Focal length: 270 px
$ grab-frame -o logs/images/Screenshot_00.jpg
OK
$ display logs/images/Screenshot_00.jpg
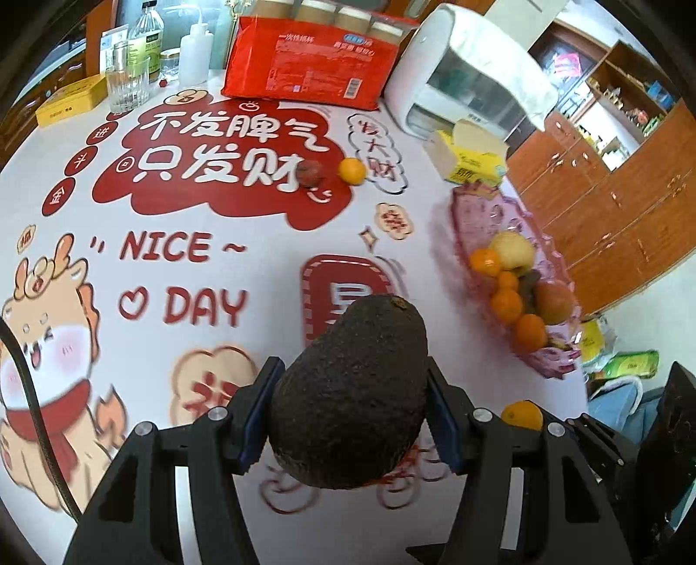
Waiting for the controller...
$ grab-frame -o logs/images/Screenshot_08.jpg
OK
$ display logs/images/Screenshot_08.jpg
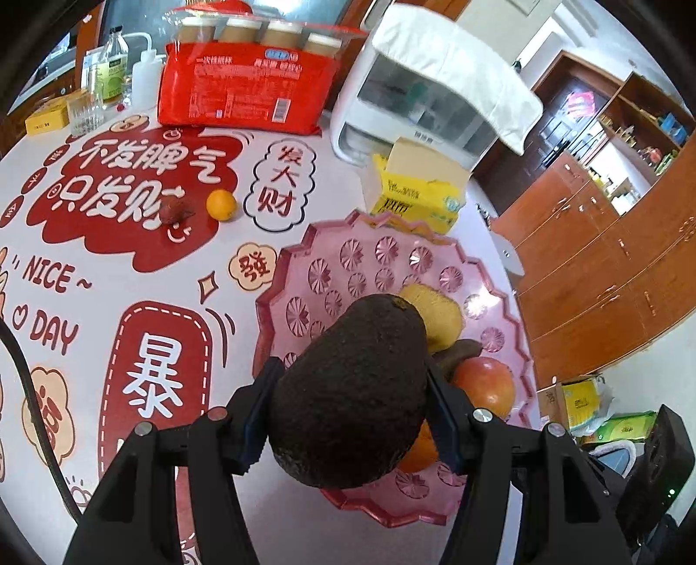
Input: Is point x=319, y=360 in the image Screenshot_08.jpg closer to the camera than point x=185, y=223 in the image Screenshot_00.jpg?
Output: yep
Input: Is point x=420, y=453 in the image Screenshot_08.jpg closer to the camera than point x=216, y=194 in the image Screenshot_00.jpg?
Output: yep
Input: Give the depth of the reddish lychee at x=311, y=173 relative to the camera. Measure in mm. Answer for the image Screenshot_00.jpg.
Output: 264
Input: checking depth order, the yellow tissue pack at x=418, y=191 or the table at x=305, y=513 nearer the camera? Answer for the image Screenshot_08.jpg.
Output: table
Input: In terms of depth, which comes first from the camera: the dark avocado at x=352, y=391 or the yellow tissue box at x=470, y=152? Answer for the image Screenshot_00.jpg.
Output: dark avocado
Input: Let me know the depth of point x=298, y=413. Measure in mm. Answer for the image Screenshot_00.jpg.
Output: 73
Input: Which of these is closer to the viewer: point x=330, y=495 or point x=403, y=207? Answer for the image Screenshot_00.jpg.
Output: point x=330, y=495
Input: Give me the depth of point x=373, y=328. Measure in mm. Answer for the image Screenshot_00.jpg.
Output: 91
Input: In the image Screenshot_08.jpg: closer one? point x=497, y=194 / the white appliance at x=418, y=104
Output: white appliance at x=418, y=104
